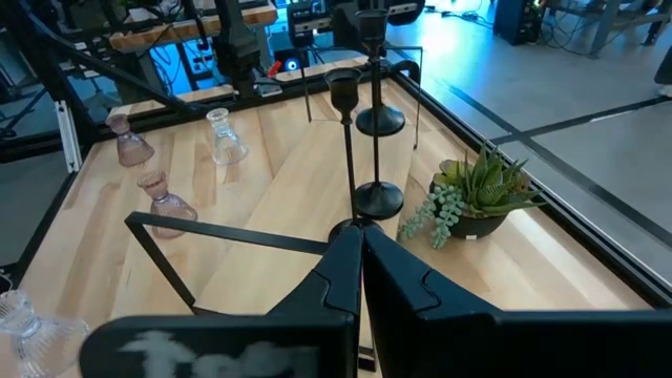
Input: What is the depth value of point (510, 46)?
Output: roughly 3190 mm
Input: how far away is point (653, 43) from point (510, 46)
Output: roughly 1089 mm
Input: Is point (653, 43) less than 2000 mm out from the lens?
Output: no
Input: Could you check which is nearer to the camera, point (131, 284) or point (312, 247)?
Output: point (312, 247)
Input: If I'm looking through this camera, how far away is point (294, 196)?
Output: roughly 486 mm
